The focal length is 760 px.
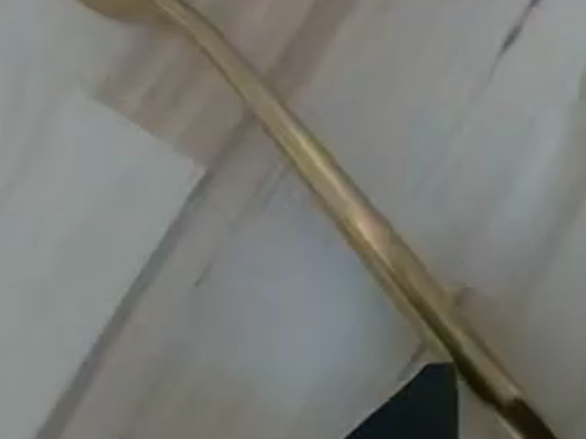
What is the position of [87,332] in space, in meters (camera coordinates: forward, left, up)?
(0.120, 0.030, -0.017)

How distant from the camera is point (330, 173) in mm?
115

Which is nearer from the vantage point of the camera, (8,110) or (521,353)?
(521,353)

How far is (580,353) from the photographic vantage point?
10.4cm

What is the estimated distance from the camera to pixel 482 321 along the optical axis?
108 mm

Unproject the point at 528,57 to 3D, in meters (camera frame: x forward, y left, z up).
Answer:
(0.112, -0.036, 0.025)

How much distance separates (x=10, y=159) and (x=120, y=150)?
1.7 centimetres

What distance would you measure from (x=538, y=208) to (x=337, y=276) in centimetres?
3.1

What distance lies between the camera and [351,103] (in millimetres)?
116

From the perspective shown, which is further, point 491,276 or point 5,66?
point 5,66

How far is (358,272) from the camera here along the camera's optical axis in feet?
0.369

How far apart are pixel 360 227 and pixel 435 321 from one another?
0.018 meters

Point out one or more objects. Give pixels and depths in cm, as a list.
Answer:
- gold utensil (285, 143): 11.7 cm

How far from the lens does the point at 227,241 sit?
0.117 metres

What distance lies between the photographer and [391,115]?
0.115 m

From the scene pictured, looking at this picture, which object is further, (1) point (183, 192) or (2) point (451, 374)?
(1) point (183, 192)

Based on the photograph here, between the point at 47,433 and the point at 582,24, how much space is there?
0.330 feet

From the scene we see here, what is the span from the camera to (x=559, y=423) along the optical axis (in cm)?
10.3
